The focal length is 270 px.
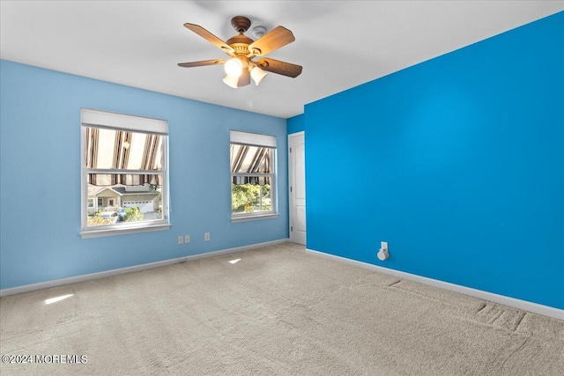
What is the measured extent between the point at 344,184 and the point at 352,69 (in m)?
1.57

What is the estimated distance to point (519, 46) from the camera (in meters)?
2.46

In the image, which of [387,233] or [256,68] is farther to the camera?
[387,233]

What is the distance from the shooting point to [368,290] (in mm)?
2967

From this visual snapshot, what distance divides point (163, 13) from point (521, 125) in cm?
321

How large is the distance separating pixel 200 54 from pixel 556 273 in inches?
151

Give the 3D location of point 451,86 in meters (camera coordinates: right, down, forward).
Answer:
(1.78, -1.07, 2.88)

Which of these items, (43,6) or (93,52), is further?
(93,52)

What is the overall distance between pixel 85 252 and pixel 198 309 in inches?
73.6

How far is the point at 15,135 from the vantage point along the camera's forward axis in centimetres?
296

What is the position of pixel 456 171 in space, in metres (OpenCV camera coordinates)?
(1.82, -0.17, 2.86)

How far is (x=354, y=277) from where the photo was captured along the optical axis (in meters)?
3.36

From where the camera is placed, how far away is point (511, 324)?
2.19 metres

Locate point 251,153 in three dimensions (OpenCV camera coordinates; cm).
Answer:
(-57, -65, 516)

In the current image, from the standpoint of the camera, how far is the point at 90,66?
309cm

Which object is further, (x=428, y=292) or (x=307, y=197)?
(x=307, y=197)

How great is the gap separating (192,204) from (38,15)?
8.86ft

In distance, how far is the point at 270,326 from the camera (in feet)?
7.26

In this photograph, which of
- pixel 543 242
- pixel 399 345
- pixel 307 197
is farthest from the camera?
pixel 307 197

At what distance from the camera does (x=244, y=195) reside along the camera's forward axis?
5.05 meters

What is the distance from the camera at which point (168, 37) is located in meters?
2.54

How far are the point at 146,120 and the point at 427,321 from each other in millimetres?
4064

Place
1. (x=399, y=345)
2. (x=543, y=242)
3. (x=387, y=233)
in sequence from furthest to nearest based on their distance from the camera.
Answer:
(x=387, y=233) > (x=543, y=242) > (x=399, y=345)
